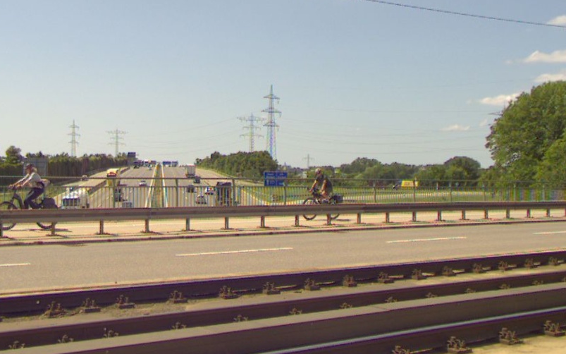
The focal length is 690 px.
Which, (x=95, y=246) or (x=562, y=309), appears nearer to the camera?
(x=562, y=309)

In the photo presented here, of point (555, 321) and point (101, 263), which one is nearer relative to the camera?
point (555, 321)

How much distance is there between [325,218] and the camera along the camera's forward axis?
22.5 metres

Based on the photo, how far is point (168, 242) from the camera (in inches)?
583

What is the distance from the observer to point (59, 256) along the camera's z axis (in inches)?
470

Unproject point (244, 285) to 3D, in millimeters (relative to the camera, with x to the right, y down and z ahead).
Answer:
(-510, 1311, 8810)

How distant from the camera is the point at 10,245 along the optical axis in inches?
547

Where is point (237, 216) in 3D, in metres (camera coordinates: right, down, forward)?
(-1.49, 1.20, 22.21)

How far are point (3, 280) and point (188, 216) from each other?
488 inches

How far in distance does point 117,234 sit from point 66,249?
11.3 feet

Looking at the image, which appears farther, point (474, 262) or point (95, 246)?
point (95, 246)

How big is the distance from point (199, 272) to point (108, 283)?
1.49 meters

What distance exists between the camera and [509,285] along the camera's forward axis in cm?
838

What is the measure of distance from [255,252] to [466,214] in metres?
14.4

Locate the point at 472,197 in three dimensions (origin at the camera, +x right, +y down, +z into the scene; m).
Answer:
(6.63, 0.72, 27.12)

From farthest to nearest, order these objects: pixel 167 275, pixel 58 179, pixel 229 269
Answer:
pixel 58 179 > pixel 229 269 > pixel 167 275

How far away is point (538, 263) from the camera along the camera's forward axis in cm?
1223

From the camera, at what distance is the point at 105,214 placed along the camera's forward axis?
1698 centimetres

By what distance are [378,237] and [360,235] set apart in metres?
0.78

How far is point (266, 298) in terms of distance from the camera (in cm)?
834

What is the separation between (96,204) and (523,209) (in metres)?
19.0

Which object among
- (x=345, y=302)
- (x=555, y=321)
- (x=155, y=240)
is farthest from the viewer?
(x=155, y=240)

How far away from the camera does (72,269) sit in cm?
1043
